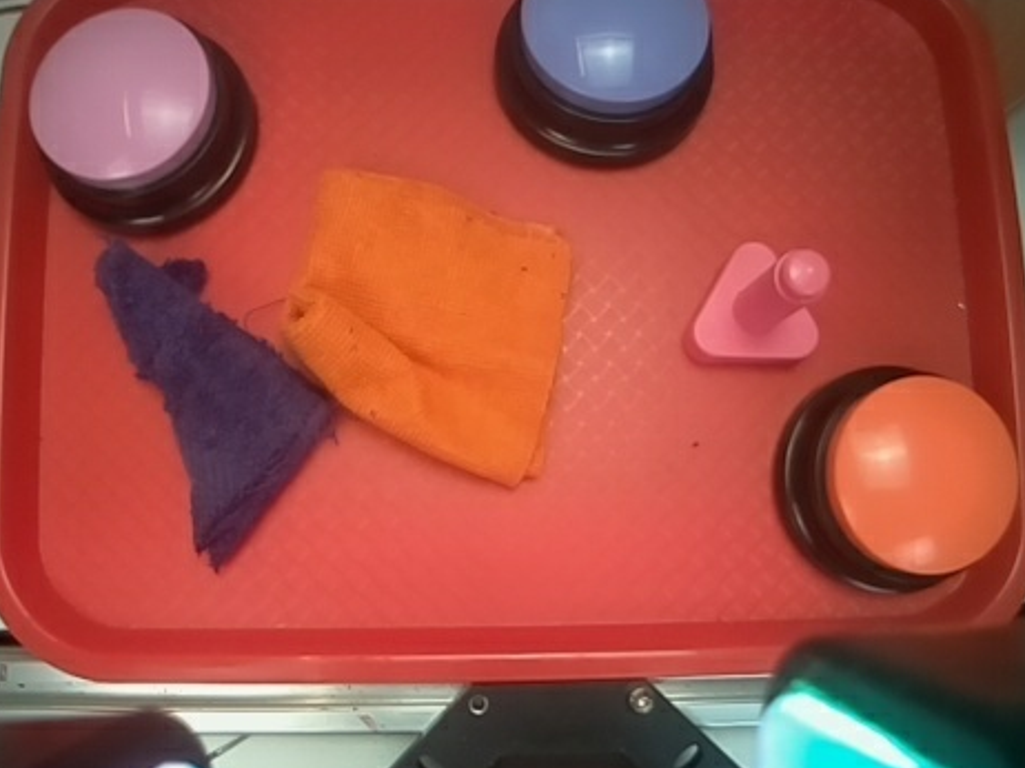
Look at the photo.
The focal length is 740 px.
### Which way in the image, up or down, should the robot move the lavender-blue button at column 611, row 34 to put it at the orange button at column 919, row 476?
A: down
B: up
A

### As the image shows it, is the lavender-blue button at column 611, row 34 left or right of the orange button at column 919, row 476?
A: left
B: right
A

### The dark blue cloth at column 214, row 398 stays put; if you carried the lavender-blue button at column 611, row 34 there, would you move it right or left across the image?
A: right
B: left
B

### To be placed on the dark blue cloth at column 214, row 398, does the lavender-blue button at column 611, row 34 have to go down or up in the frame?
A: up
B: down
B

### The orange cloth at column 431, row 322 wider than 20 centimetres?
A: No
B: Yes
A

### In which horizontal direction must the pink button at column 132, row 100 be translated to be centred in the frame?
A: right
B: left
A

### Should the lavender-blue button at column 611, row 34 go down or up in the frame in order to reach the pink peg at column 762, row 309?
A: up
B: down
B

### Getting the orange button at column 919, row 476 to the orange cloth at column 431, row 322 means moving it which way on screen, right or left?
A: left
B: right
A

